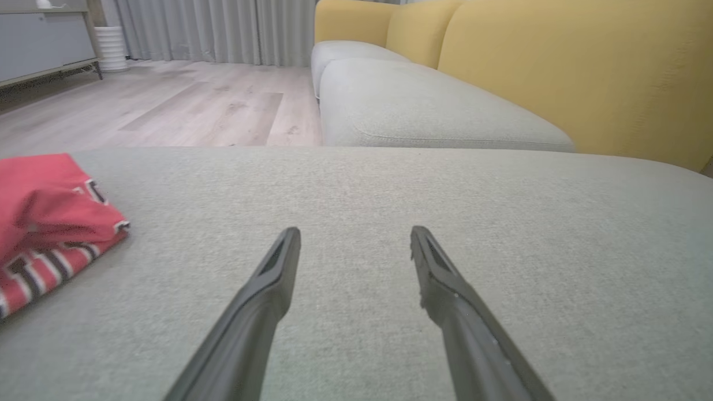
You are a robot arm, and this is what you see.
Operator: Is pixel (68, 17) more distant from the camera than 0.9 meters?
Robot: Yes.
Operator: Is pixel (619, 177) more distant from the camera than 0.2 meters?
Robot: Yes.
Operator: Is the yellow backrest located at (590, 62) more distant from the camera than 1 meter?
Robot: No.
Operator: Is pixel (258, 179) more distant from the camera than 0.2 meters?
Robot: Yes.
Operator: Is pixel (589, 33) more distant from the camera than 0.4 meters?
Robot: Yes.
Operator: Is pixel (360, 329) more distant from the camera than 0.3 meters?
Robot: No.
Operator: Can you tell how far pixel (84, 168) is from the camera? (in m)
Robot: Around 0.294 meters.
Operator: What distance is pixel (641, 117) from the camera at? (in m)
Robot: Around 0.580 meters.
